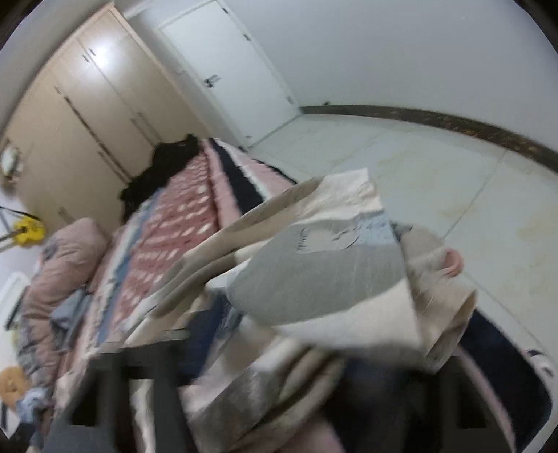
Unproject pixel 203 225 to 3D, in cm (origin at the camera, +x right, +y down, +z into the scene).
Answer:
(-10.3, -0.2, 29.5)

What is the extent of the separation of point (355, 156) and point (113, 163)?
1.97 metres

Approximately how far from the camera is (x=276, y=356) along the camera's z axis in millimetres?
75

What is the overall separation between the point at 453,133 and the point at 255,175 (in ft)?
4.06

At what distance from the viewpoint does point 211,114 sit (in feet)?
7.32

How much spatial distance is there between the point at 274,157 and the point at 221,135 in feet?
2.96

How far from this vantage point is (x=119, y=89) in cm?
131.2

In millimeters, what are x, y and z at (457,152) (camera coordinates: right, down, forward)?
(868, -375, 792)

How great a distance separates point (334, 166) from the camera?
4.192ft

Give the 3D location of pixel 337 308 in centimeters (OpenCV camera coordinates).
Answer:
(1.9, 2.7, 6.9)

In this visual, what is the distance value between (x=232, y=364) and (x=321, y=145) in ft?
5.54

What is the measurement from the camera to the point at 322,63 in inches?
59.36

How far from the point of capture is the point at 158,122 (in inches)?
63.26

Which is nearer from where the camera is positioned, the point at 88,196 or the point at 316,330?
the point at 316,330

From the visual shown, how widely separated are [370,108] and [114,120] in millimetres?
2143

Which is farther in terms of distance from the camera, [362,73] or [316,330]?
[362,73]

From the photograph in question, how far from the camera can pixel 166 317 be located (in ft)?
0.53

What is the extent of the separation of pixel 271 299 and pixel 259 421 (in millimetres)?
54

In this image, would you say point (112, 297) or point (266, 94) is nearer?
point (112, 297)

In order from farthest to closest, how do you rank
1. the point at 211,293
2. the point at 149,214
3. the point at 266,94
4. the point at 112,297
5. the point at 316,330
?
the point at 266,94, the point at 149,214, the point at 112,297, the point at 211,293, the point at 316,330

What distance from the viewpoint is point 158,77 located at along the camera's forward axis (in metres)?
1.42

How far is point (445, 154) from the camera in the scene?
832 millimetres

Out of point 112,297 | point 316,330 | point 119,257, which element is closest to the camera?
point 316,330
